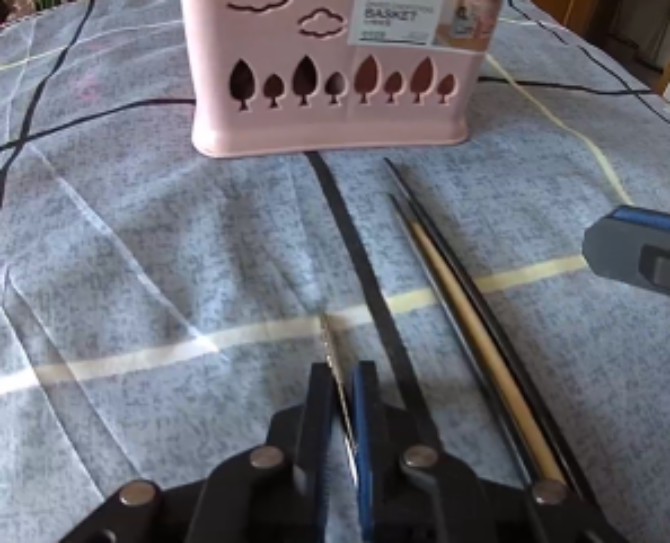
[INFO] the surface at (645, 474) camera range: 11.0 centimetres
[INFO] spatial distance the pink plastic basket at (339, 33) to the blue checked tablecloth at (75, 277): 14.5 centimetres
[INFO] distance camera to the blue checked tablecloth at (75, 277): 13.9 centimetres
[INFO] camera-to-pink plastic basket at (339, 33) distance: 15.4 centimetres
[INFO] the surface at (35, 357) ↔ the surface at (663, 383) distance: 24.6 centimetres
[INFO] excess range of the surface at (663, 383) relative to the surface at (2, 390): 2.4 centimetres
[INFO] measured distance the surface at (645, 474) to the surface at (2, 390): 23.7 centimetres
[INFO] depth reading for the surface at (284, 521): 6.8 centimetres
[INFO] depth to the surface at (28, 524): 8.5 centimetres
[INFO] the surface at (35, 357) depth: 11.8 centimetres
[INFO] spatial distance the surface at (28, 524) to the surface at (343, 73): 21.2 centimetres
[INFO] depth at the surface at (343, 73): 17.1 centimetres
